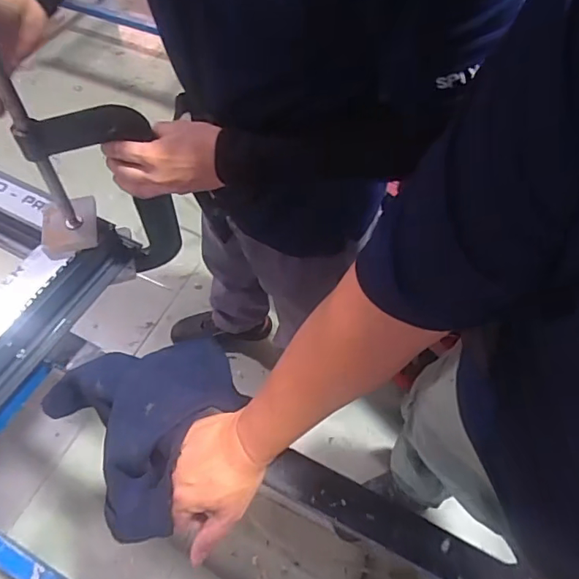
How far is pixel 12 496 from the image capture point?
1.25 meters

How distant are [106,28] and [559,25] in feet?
8.26

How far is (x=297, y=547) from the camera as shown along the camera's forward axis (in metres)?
1.23

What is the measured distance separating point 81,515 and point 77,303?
843 millimetres

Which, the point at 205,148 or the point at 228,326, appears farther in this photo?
the point at 228,326

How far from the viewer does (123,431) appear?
23.11 inches

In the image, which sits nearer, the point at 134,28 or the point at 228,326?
the point at 228,326

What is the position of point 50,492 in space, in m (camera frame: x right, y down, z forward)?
(-0.592, 0.498, 1.290)

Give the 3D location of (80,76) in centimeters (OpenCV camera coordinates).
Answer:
(-87.9, -90.1, 202.6)

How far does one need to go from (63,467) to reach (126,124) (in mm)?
1107

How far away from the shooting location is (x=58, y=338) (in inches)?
25.35

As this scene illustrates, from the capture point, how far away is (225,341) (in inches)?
56.49

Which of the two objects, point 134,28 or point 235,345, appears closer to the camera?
point 235,345

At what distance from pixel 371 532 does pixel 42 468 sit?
1.08m

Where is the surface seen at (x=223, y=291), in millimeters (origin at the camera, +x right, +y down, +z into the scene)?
(-152, 1, 1145)

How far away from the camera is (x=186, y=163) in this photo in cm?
51.7

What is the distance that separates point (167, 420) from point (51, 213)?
301 mm

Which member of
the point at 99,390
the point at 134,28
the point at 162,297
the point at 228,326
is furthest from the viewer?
the point at 134,28

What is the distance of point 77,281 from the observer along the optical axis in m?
0.64

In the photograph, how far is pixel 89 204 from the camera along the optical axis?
65.0cm

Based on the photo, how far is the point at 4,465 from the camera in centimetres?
128.4

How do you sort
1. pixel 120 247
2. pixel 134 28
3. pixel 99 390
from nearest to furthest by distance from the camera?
1. pixel 99 390
2. pixel 120 247
3. pixel 134 28

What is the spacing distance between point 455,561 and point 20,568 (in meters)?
0.91
